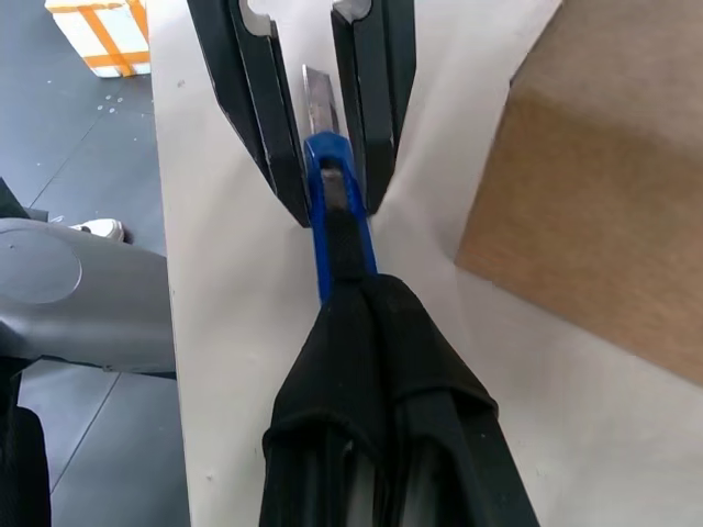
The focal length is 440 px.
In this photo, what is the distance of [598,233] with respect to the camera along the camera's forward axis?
0.069m

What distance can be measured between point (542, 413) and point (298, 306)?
0.062m

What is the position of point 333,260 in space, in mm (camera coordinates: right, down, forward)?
(-2, 0, 100)

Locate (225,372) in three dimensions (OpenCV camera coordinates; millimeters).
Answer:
(-29, 28, 107)

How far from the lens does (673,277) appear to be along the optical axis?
0.221 ft

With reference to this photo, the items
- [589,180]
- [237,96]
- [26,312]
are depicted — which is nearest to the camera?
[589,180]

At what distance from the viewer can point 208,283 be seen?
0.117 meters

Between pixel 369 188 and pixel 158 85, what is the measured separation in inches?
3.64

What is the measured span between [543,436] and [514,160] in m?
0.062

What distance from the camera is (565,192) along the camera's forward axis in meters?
0.066

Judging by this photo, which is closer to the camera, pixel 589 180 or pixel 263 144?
pixel 589 180

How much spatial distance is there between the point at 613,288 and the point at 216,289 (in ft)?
0.300

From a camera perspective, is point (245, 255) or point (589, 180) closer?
point (589, 180)

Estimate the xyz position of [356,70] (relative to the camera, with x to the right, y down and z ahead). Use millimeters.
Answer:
(3, -40, 93)

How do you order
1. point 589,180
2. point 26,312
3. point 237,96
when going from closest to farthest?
point 589,180 → point 237,96 → point 26,312

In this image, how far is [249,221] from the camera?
125 mm

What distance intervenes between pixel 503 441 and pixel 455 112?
0.102 meters

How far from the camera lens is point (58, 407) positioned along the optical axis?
81.1cm

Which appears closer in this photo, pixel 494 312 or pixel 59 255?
pixel 494 312

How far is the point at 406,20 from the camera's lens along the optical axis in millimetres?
89

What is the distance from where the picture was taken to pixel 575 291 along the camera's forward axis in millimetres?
88

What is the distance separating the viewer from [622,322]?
87 mm

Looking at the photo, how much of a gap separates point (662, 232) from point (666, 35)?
0.028 metres
